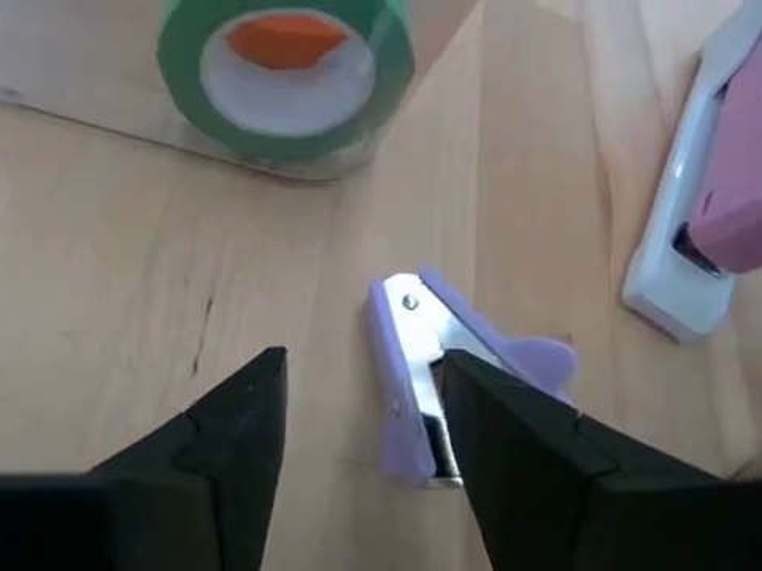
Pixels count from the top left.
In this wrist-cam shot, is the purple staple remover on the left or the right side of the fingers?
Right.

How far is the pink stapler @ (742, 211) from the end of the gripper fingers? Answer in mm.
117 mm.

